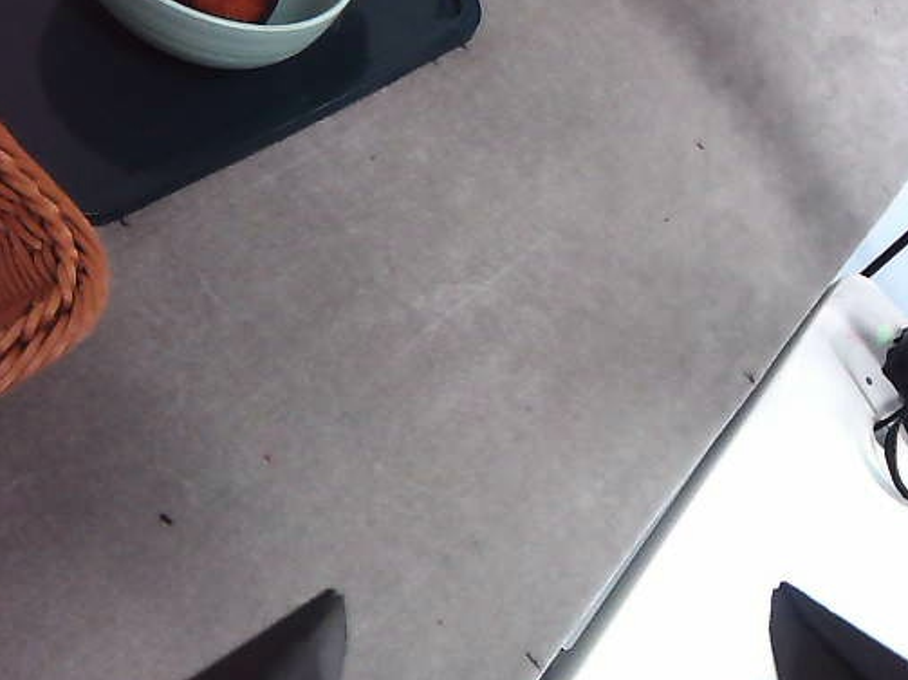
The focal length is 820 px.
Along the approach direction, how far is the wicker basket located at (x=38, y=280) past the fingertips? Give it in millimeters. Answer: roughly 153 mm
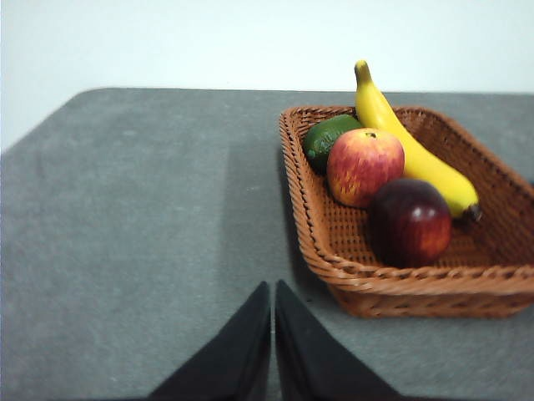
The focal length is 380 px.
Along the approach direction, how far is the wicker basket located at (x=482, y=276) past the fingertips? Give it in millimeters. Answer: roughly 82 mm
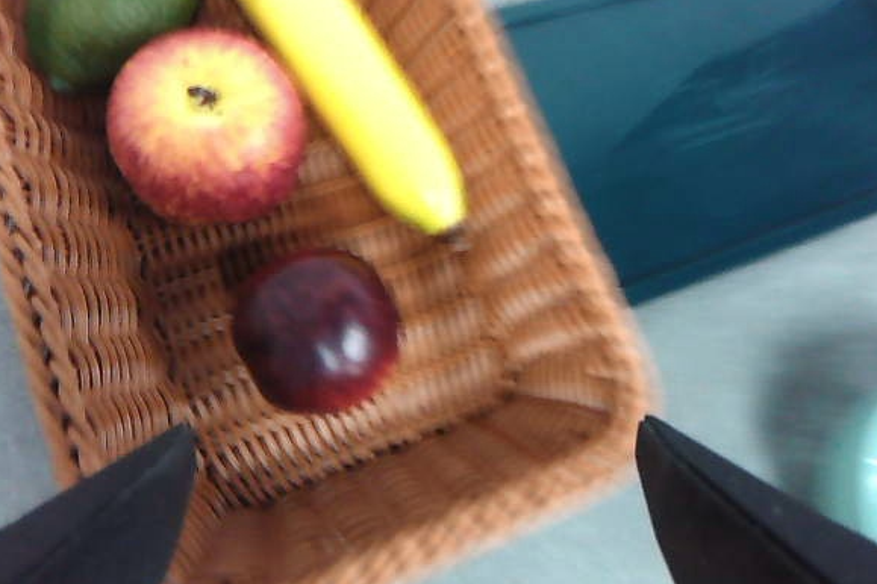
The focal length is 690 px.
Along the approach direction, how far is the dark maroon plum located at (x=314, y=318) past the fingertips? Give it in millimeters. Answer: roughly 104 mm
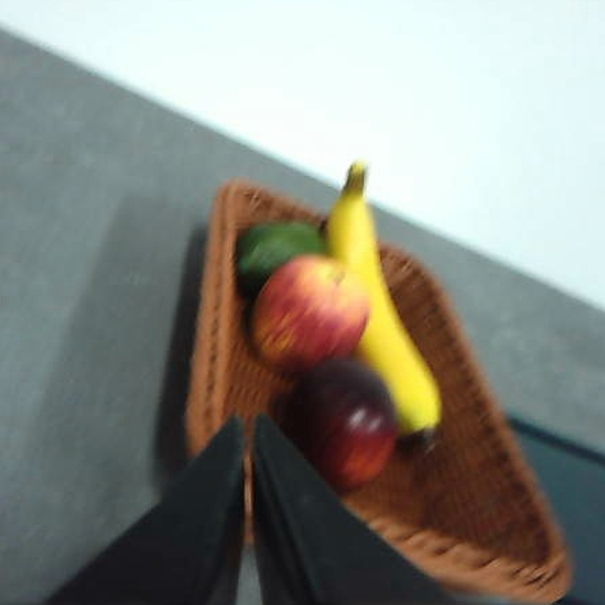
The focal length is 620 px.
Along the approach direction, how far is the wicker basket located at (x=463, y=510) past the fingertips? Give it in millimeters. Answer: roughly 169 mm
